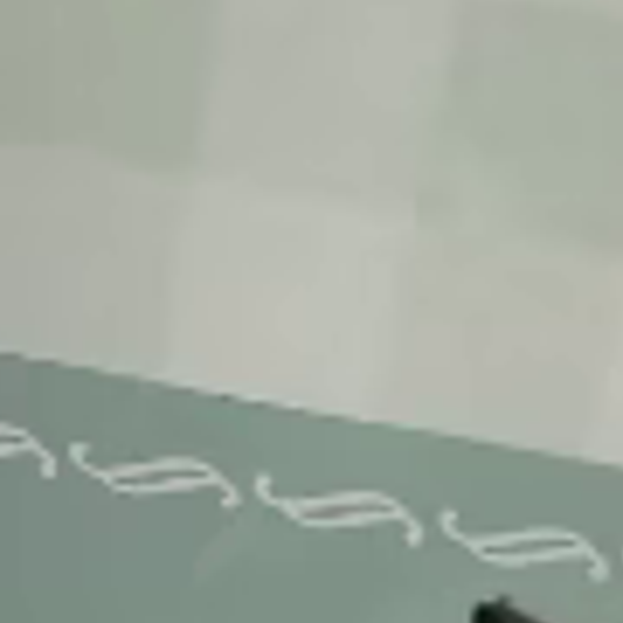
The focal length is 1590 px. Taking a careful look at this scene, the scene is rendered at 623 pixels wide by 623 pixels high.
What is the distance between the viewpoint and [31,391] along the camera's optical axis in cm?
30.6

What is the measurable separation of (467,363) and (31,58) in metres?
0.099

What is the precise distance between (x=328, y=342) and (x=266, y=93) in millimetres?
49

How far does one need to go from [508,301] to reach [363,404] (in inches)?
1.34

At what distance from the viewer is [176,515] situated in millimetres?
314

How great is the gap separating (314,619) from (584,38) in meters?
0.126

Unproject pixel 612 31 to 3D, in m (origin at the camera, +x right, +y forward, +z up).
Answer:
(0.052, 0.279, 0.048)

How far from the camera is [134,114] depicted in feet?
0.938

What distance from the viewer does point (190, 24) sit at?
0.280 meters

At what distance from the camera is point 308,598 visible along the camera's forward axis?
319 mm

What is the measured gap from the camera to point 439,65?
11.07 inches

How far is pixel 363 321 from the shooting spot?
0.299m

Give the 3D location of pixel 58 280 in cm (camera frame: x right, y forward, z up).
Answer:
(-4.8, 29.8, 0.6)

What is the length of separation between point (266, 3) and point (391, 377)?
0.244 ft

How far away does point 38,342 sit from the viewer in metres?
0.302

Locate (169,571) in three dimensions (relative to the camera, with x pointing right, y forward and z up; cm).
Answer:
(-2.9, 31.8, -5.2)

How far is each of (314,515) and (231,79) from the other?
8.8 centimetres

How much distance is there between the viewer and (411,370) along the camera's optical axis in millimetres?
302
